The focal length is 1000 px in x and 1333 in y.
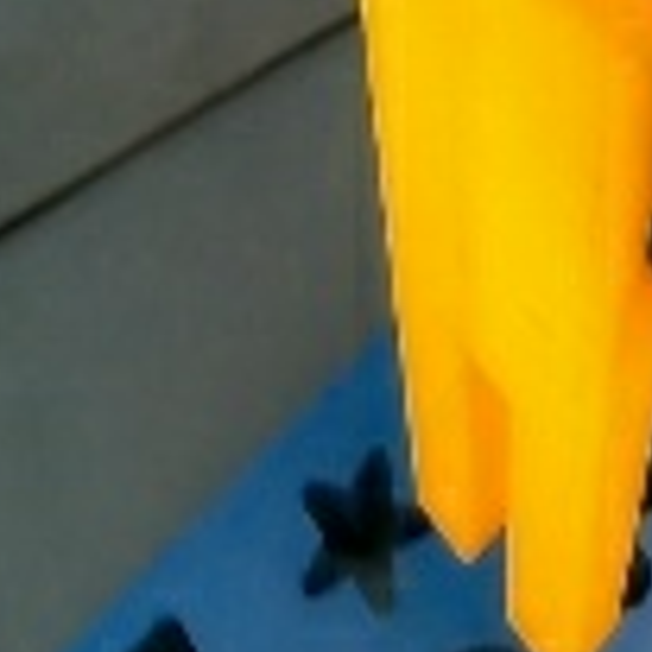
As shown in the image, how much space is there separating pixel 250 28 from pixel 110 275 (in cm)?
10.8

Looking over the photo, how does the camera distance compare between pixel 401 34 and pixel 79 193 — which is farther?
pixel 79 193

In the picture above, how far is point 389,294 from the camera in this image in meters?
0.430

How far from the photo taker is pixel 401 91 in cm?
15.5

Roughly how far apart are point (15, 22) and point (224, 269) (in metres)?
0.121

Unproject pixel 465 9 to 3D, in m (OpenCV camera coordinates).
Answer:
(0.018, -0.031, 0.128)

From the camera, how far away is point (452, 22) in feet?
0.436

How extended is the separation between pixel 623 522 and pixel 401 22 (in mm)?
92

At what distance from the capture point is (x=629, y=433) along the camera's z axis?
0.166 m

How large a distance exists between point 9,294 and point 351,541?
185 millimetres

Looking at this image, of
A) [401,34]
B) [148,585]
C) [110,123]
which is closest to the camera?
[401,34]

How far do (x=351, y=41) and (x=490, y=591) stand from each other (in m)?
0.244

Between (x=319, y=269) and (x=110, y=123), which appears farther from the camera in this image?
(x=110, y=123)

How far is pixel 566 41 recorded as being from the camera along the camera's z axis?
0.113 m

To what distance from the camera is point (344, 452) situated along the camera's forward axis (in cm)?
34.8

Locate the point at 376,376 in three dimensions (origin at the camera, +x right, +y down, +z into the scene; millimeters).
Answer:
(19, 13, 358)

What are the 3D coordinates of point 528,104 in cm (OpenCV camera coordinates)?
(2.6, -2.2, 12.6)

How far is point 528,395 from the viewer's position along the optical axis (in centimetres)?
16.8

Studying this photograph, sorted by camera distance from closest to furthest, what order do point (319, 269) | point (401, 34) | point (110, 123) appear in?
point (401, 34) < point (319, 269) < point (110, 123)

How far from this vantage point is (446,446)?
21.5 cm

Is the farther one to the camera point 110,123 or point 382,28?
point 110,123

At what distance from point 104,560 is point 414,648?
0.141 m

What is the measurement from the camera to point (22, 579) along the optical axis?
1.327 feet
